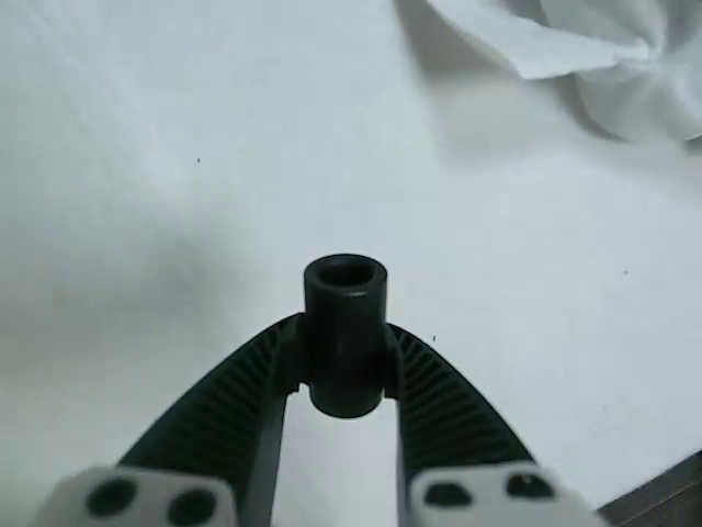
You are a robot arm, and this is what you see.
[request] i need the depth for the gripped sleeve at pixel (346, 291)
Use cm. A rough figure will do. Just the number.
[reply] 12
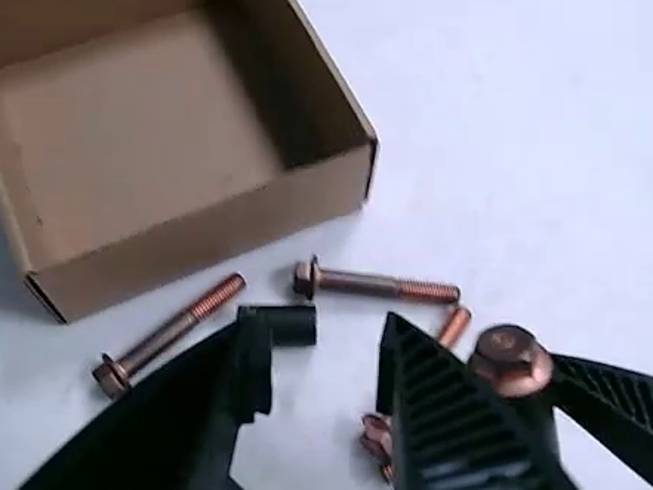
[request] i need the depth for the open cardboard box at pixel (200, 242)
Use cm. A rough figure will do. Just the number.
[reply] 30
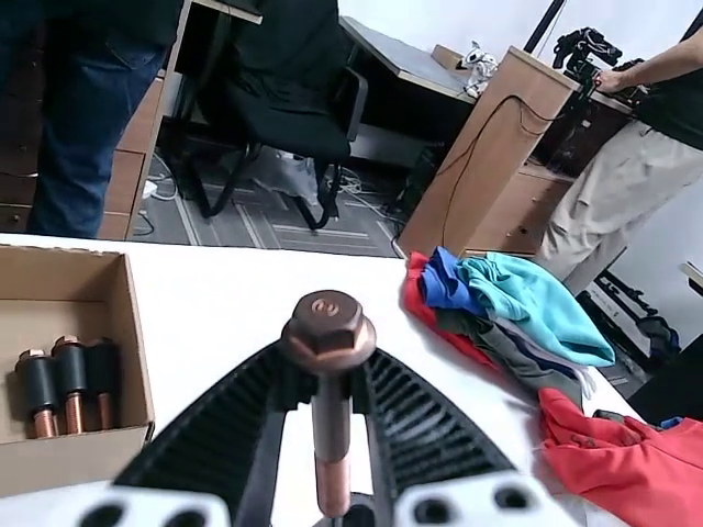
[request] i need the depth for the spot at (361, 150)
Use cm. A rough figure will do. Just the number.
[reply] 256
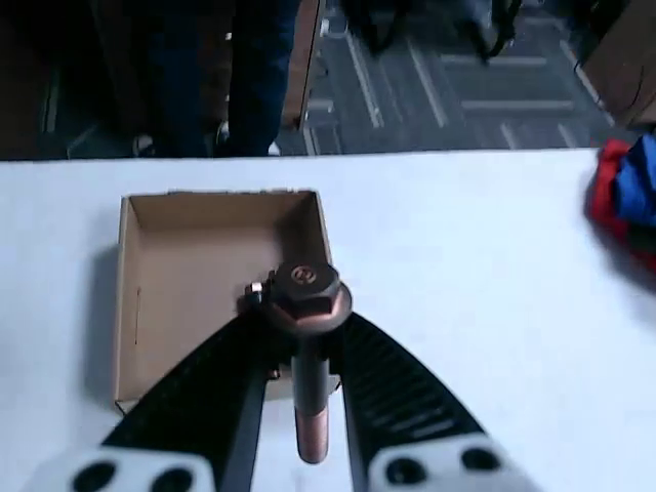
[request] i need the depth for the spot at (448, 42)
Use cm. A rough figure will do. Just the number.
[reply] 187
